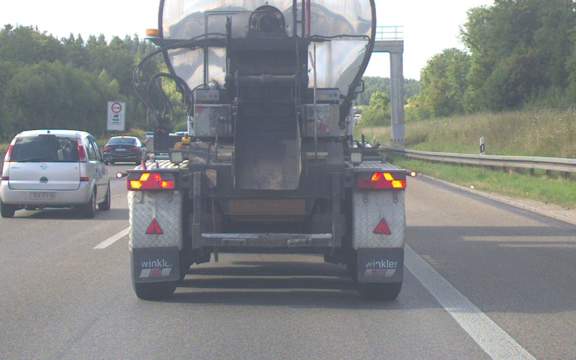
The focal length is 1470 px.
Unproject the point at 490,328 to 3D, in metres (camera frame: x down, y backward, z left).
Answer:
(1.15, -11.53, -1.58)

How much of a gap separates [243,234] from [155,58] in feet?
7.83

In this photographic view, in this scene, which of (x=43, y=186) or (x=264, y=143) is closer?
(x=264, y=143)

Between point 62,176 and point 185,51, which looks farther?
point 62,176

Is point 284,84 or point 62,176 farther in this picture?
point 62,176

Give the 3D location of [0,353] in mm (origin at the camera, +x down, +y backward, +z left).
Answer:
(1180, -10053, 1965)

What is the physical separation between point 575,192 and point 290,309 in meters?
20.3

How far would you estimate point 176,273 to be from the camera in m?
12.6

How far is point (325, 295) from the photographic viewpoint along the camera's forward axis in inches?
541

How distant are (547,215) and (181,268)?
16.5 m

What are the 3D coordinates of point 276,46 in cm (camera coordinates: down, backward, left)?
(-117, -1305, 10)

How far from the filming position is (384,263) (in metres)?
12.6

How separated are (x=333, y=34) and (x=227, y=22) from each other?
967mm

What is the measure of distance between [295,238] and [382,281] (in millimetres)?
913

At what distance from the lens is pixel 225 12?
13205mm

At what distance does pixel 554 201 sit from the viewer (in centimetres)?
3206

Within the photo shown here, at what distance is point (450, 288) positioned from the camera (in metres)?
14.4

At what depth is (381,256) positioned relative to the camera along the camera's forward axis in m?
12.5

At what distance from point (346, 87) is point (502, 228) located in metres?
10.9

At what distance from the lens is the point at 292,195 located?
41.3 feet

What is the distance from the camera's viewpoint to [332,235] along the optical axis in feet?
41.9
